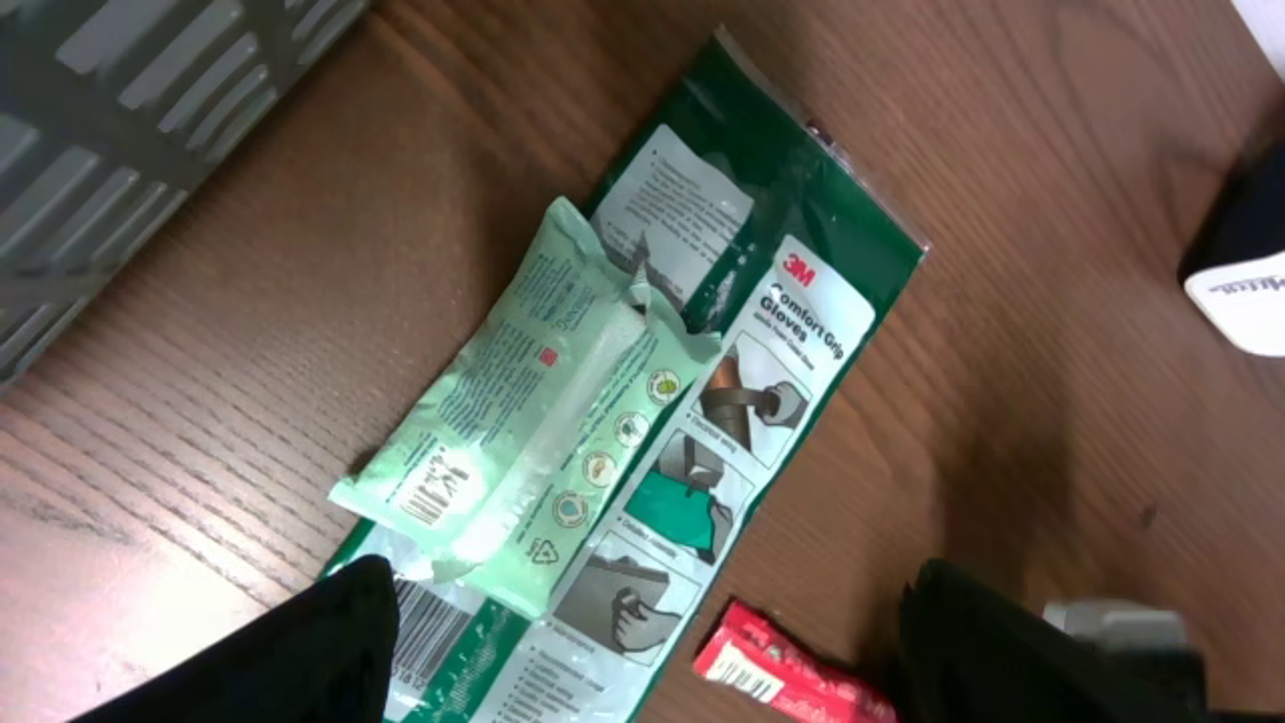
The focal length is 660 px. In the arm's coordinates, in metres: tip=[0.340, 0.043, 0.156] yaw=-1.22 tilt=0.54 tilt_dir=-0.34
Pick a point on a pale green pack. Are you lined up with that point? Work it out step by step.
Pale green pack: pixel (488, 478)
Spot straight below the gripper: (503, 445)
Gap right in the picture ≈ -0.004 m
Gap up in the picture ≈ -0.011 m
Picture right, in the arm's axes = (cos(yaw), sin(yaw)) = (cos(-1.22), sin(-1.22)) = (0.344, -0.939)
Picture up, in the arm's axes = (-sin(yaw), cos(yaw)) = (0.939, 0.344)
Move = gap right × picture right + gap up × picture up = -0.004 × (0.344, -0.939) + (-0.011) × (0.939, 0.344) = (-0.012, 0.000) m
Target = tip + move = (0.340, 0.043) + (-0.012, 0.000) = (0.328, 0.043) m
Length of the move = √((-0.012)² + 0.000²) = 0.012 m
Lined up (within 0.02 m)? 0.012 < 0.02, so yes
